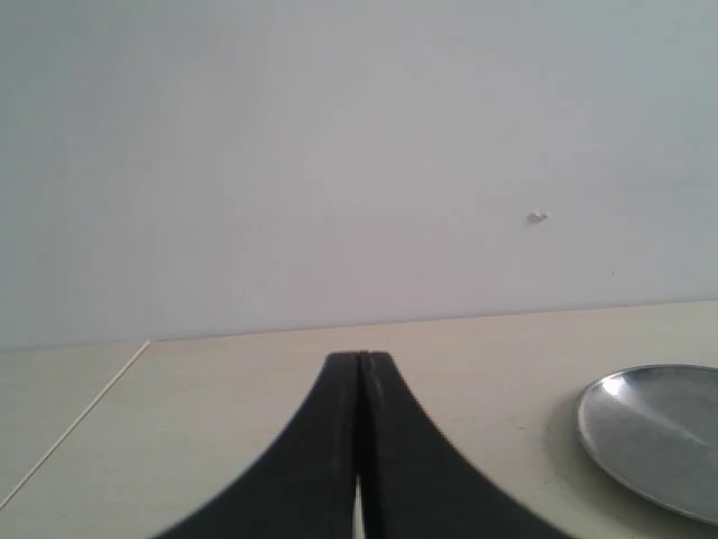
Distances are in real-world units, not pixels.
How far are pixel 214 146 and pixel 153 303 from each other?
222 mm

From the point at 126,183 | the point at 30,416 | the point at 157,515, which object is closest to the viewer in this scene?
the point at 157,515

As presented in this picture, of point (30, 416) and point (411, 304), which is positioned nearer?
point (30, 416)

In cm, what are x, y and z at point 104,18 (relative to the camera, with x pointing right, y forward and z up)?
(-26.3, 58.1, 23.5)

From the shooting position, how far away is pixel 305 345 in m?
0.666

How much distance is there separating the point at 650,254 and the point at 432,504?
679mm

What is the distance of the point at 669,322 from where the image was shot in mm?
632

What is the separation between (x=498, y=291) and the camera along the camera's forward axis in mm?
679

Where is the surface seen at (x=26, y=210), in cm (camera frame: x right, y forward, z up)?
(-39.2, 66.1, 4.0)

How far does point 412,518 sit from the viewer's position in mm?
62

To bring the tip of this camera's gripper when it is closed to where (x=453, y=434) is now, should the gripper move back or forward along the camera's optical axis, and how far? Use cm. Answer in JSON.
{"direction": "forward", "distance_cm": 36.0}

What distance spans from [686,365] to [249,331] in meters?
0.482

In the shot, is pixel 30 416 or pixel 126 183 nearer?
pixel 30 416

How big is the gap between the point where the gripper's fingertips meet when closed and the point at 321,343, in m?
0.558

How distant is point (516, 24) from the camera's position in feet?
1.874

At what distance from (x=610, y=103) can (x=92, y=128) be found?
0.570 meters

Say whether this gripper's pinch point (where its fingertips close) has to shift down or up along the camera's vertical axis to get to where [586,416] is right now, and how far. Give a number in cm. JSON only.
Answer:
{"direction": "down", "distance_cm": 11.0}

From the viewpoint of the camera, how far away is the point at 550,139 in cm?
61.3

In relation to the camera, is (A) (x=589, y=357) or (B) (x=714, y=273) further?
(B) (x=714, y=273)

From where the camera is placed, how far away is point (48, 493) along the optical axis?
451 millimetres

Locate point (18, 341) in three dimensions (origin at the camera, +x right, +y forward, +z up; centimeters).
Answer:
(-44.1, 72.6, -12.7)

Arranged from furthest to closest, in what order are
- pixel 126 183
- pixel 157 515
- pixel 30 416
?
pixel 126 183 → pixel 30 416 → pixel 157 515

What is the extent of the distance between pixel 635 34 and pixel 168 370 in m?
0.620

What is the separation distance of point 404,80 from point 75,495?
49.0cm

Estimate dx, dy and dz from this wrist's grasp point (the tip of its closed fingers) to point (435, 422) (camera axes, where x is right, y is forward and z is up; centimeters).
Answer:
(6.9, 37.9, -12.8)

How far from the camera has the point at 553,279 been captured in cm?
67.1

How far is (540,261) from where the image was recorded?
0.663 m
